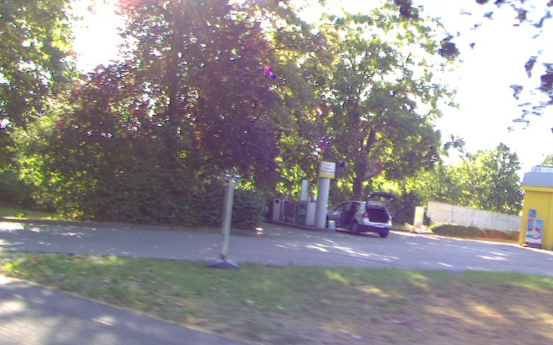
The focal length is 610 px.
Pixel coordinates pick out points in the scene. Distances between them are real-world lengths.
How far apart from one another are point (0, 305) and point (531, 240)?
28400mm

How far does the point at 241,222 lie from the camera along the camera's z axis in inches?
818

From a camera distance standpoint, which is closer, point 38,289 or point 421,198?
point 38,289

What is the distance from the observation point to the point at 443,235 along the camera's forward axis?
35.6m

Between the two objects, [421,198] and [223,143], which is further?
[421,198]

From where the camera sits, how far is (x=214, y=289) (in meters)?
8.83

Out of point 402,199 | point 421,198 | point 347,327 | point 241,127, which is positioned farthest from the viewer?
point 421,198

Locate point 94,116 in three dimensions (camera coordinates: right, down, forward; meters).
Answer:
(-5.25, -1.55, 19.64)

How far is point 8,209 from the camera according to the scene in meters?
28.6

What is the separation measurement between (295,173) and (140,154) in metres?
15.6

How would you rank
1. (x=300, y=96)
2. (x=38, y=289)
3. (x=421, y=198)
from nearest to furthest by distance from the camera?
(x=38, y=289) < (x=300, y=96) < (x=421, y=198)

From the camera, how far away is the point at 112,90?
18.9 meters

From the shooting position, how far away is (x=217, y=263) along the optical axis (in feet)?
45.0

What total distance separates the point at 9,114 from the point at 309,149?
48.5 feet

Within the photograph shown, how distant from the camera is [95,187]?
19722 millimetres

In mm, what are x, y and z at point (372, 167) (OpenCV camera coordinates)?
(5838, -346, 37007)

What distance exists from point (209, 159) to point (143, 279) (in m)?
11.2

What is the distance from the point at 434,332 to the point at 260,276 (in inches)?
169

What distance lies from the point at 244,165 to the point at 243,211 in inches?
89.6

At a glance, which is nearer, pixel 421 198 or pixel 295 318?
pixel 295 318

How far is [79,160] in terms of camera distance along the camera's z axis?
1930 cm

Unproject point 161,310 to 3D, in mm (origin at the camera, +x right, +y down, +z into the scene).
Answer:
(-1296, 1543, 7287)

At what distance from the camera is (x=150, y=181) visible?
19.8 m
